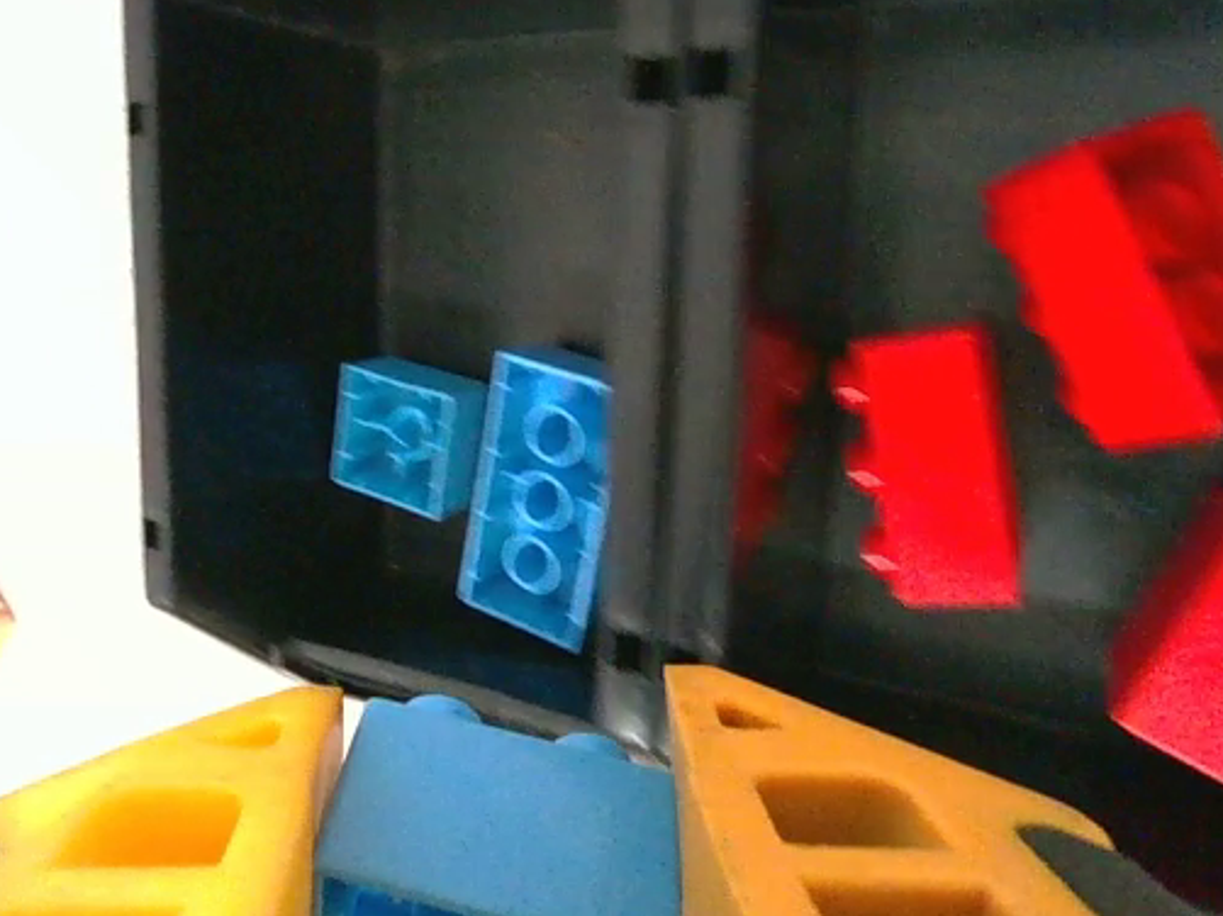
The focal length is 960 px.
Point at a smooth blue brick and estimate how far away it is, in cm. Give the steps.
Pixel: (542, 488)
Endpoints: (520, 628), (564, 351)
Apparent size = √((564 − 520)² + (628 − 351)²) = 280 px
Actual size ≈ 6.5 cm
Depth = focal length × actual size ÷ apparent size = 960 × 6.5 ÷ 280 = 22.3 cm
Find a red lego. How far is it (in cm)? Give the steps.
Pixel: (1131, 242)
Endpoints: (1087, 142), (1209, 436)
Apparent size = √((1209 − 1087)² + (436 − 142)²) = 318 px
Actual size ≈ 4.9 cm
Depth = focal length × actual size ÷ apparent size = 960 × 4.9 ÷ 318 = 14.8 cm
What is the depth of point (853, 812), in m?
0.068
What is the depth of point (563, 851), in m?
0.074
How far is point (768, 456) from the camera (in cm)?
15.9
